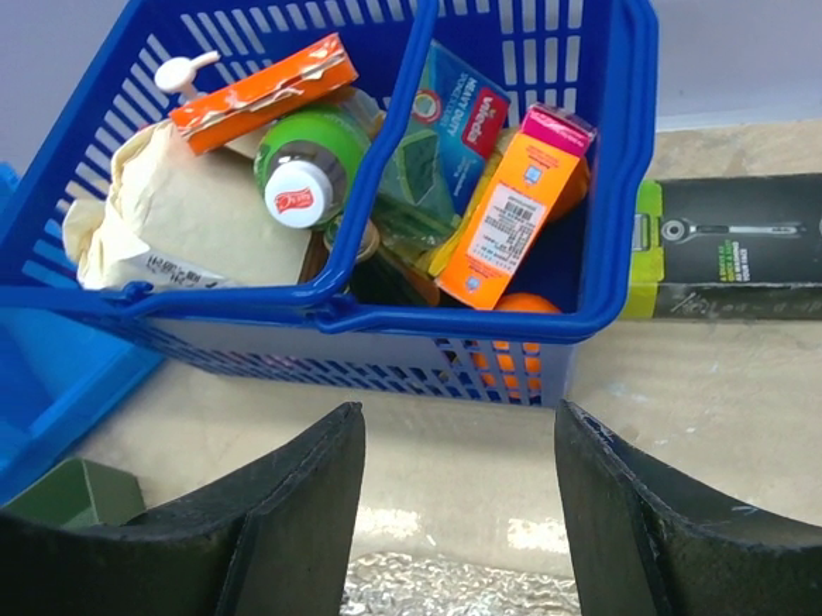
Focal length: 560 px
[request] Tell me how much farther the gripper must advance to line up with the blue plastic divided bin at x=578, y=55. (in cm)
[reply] 34.7
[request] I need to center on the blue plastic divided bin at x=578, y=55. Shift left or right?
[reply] right
